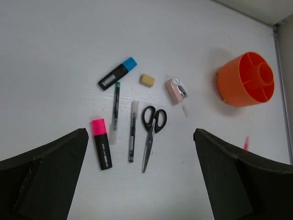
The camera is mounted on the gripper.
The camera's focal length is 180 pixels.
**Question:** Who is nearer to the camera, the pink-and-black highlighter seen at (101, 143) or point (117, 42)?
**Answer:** the pink-and-black highlighter seen at (101, 143)

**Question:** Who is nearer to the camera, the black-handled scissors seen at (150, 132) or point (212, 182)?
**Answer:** point (212, 182)

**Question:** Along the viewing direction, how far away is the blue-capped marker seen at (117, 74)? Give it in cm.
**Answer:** approximately 40.7 centimeters

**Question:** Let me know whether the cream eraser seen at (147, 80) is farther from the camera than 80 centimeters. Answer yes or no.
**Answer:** no

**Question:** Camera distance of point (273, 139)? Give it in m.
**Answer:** approximately 0.626 meters

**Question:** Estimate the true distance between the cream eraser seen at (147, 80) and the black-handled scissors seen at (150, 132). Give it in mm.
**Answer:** approximately 126 millimeters

